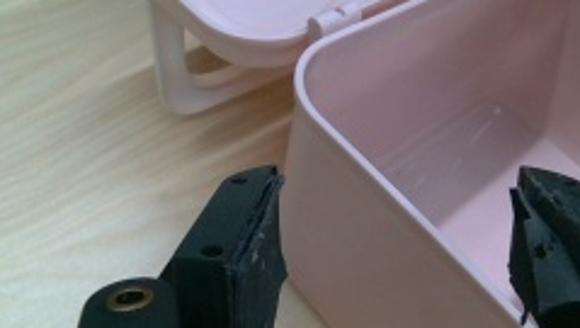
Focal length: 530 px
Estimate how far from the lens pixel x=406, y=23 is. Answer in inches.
roughly 8.4 in
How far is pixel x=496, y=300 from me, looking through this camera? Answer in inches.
roughly 5.3 in
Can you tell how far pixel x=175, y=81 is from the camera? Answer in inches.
roughly 11.0 in
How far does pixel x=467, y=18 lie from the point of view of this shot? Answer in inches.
roughly 9.8 in
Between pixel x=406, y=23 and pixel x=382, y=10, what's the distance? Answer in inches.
roughly 0.5 in
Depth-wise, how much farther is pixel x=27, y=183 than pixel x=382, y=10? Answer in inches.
roughly 2.9 in
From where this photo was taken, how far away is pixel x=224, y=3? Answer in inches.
roughly 9.5 in
